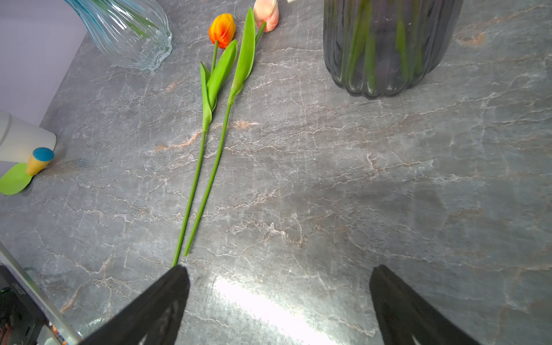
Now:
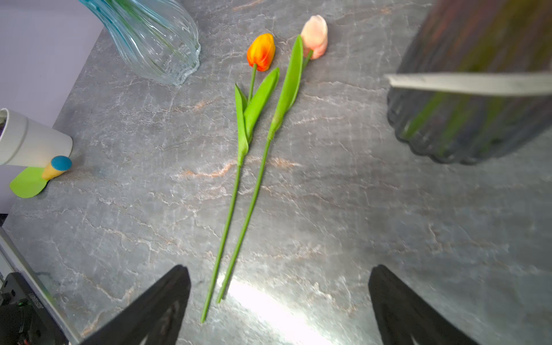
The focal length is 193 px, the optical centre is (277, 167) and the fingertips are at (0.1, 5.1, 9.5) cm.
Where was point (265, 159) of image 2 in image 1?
[227, 123]
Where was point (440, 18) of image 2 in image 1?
out of view
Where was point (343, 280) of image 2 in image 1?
[295, 216]
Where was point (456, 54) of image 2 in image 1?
out of view
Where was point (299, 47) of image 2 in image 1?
[251, 17]
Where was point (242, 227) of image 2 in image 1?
[207, 186]
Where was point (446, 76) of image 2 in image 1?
out of view
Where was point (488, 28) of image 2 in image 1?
out of view
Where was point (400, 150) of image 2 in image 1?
[341, 96]
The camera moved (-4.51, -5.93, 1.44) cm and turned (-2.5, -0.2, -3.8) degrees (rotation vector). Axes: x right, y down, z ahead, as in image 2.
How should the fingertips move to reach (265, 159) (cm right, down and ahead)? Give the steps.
Same point in image 1: (227, 123)
Lens distortion: small
With the camera's turn undone = (227, 123) rotated by (2.5, 0.2, 3.8) degrees = (230, 111)
Parallax in y = 111 - 159 = -48 px
Pixels from centre = 111 - 167 = -56 px
Depth = (focal length × move down - pixels from centre × move ahead) / parallax = (193 × (-5.93) - (-56) × 1.44) / (-48) = (-1144.49 - (-80.64)) / (-48) = -1063.85 / (-48) = 22.2 cm
Right of the camera = (x - centre x) × depth / focal length = (265 - 277) × 22.2 / 193 = -1.4 cm
Down from the camera = (y - centre y) × depth / focal length = (159 - 167) × 22.2 / 193 = -0.9 cm
Offset = (right, down, depth) - fingertips = (-1.4, -0.9, 22.2) - (0.1, 5.1, 9.5) = (-1.5, -6.0, 12.7) cm
Between the fingers? no
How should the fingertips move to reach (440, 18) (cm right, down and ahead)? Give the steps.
Same point in image 1: out of view, so can't triangulate
Estimated depth ≈ 10.2 cm
Right of the camera ≈ 8.7 cm
Down from the camera ≈ -7.4 cm
Offset = (right, down, depth) - fingertips = (8.7, -7.4, 10.2) - (0.1, 5.1, 9.5) = (8.6, -12.5, 0.7) cm
Between the fingers? no
